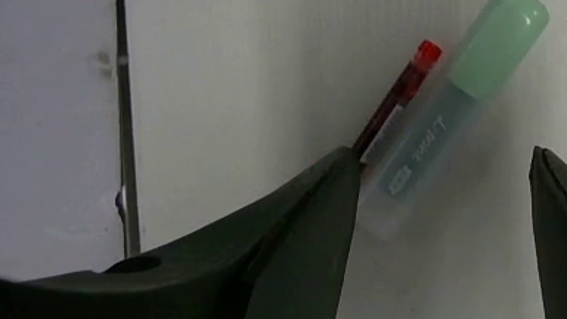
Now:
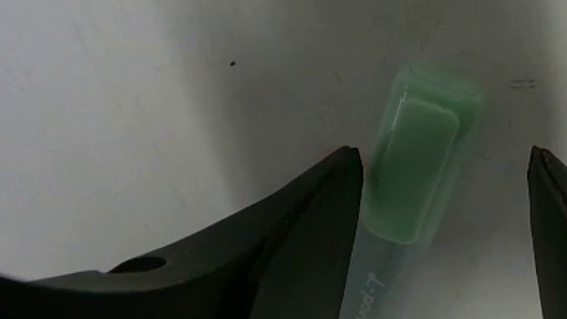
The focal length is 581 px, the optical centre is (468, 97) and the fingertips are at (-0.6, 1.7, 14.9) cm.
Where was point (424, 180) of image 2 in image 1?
[500, 54]
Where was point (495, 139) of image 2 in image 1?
[546, 53]
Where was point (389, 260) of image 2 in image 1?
[456, 109]
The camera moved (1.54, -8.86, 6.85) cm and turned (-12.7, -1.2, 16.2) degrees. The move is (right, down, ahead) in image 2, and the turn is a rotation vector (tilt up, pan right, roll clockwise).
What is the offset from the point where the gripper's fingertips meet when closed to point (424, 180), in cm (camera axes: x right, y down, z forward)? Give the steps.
In image 1: (500, 54)
Lens distortion: small
Corrected for the turn = (500, 54) rotated by (12.7, 1.2, -16.2) degrees = (481, -88)
Shift in y = -88 - 180 = -268 px
Pixels from centre = -88 - 97 = -185 px
Depth = (focal length * move down - pixels from centre * move ahead) / shift = (581 * (-8.86) - (-185) * 6.85) / (-268) = (-5147.66 - (-1267.25)) / (-268) = -3880.41 / (-268) = 14.5 cm
Right of the camera = (x - centre x) * depth / focal length = (424 - 468) * 14.5 / 581 = -1.1 cm
Down from the camera = (y - centre y) * depth / focal length = (180 - 97) * 14.5 / 581 = 2.1 cm
Offset = (right, down, depth) - fingertips = (-1.1, 2.1, 14.5) - (-0.6, 1.7, 14.9) = (-0.5, 0.4, -0.4) cm
Between the fingers? yes
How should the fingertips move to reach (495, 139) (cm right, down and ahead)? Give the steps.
In image 1: (546, 53)
Lens distortion: small
Corrected for the turn = (546, 53) rotated by (12.7, 1.2, -16.2) degrees = (527, -103)
Shift in y = -103 - 139 = -242 px
Pixels from centre = -103 - 97 = -200 px
Depth = (focal length * move down - pixels from centre * move ahead) / shift = (581 * (-8.86) - (-200) * 6.85) / (-242) = (-5147.66 - (-1370)) / (-242) = -3777.66 / (-242) = 15.6 cm
Right of the camera = (x - centre x) * depth / focal length = (495 - 468) * 15.6 / 581 = 0.7 cm
Down from the camera = (y - centre y) * depth / focal length = (139 - 97) * 15.6 / 581 = 1.1 cm
Offset = (right, down, depth) - fingertips = (0.7, 1.1, 15.6) - (-0.6, 1.7, 14.9) = (1.3, -0.6, 0.7) cm
Between the fingers? maybe
